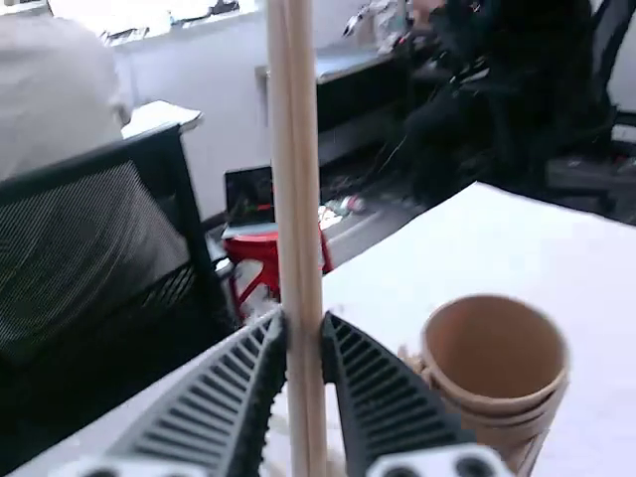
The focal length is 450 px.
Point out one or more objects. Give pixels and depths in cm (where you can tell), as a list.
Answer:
- black mesh chair [108, 248]
- red stool [255, 249]
- wooden chopstick [295, 189]: 12.0 cm

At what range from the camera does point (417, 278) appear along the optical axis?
55.9 cm

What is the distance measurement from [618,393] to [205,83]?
1.935 m

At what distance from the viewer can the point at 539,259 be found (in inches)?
21.80

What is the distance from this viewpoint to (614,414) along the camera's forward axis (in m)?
0.386

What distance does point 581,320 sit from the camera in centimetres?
47.2

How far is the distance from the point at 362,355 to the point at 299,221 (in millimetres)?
39

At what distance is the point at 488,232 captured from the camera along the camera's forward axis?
61.0cm

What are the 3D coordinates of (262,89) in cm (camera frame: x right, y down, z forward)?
(-22.8, -69.3, 216.9)

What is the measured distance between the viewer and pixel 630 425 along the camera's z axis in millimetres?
376

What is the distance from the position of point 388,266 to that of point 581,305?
0.217m

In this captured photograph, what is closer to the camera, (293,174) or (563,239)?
(293,174)

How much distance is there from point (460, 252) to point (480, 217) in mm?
85

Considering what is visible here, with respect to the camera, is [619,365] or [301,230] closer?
[301,230]

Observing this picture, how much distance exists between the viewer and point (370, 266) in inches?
23.25

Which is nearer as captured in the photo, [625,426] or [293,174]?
[293,174]

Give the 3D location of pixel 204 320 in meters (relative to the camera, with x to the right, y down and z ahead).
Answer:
(-0.201, 0.164, 0.856)

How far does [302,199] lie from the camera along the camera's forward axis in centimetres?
12.1
